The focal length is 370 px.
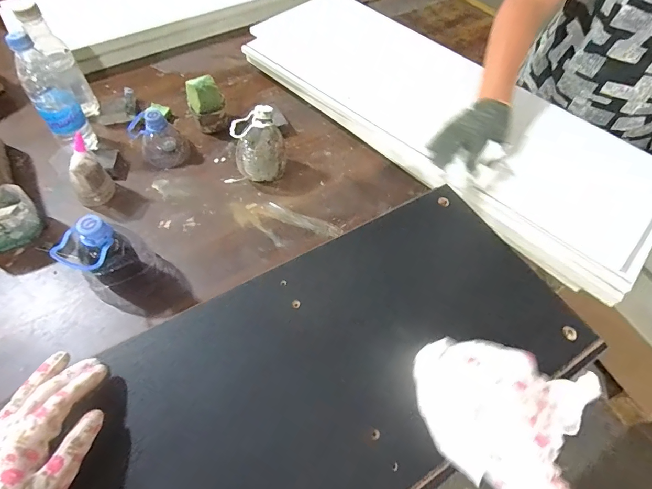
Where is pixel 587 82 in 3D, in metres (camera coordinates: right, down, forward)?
(0.523, -0.324, 0.753)

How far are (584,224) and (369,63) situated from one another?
0.543 metres

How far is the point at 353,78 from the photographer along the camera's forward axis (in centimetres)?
80.5

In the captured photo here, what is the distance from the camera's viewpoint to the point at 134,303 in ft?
1.847

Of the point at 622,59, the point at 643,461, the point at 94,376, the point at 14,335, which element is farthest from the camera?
the point at 643,461

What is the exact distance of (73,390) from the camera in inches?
13.31

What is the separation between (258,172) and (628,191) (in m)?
0.646

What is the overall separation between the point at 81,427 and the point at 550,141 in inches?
32.54

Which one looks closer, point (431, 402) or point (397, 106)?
point (431, 402)

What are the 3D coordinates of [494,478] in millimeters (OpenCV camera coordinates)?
(147, 206, 328)

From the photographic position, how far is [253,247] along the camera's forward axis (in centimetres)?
63.0

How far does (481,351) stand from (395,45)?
0.751m

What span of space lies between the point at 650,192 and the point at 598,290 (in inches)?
9.02

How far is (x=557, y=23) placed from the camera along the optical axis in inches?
31.16

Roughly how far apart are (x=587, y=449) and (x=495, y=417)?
48.91 inches

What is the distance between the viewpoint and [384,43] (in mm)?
868

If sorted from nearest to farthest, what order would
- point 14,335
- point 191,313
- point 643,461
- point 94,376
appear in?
point 94,376
point 191,313
point 14,335
point 643,461

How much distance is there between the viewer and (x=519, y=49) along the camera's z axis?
0.699 meters

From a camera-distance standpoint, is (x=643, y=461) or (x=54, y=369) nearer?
(x=54, y=369)

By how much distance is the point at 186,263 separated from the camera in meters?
0.612

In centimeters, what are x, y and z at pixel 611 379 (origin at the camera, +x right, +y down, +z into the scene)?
(101.1, 48.0, 133.3)

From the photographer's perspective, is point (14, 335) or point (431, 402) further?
point (14, 335)

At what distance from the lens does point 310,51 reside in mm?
824
